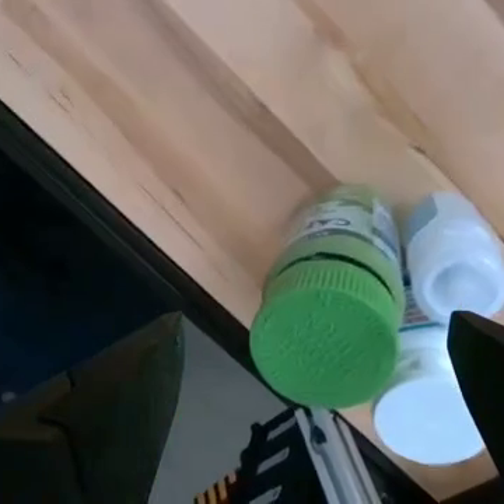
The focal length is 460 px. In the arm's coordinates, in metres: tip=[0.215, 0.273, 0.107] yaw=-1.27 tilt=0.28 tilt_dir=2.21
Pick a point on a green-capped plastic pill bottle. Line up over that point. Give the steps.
Green-capped plastic pill bottle: pixel (331, 311)
Where the gripper would land: (338, 285)
Gap right in the image ≈ -0.001 m
Gap up in the image ≈ -0.005 m
Image right, in the arm's axes = (cos(yaw), sin(yaw)) = (cos(-1.27), sin(-1.27)) = (0.296, -0.955)
Image up, in the arm's axes = (-sin(yaw), cos(yaw)) = (0.955, 0.296)
Move = gap right × image right + gap up × image up = -0.001 × (0.296, -0.955) + (-0.005) × (0.955, 0.296) = (-0.005, -0.001) m
New position = tip + move = (0.215, 0.273) + (-0.005, -0.001) = (0.210, 0.272) m
Distance to move = √((-0.005)² + (-0.001)²) = 0.005 m
Lined up before the move (within 0.02 m)? 0.005 < 0.02, so yes
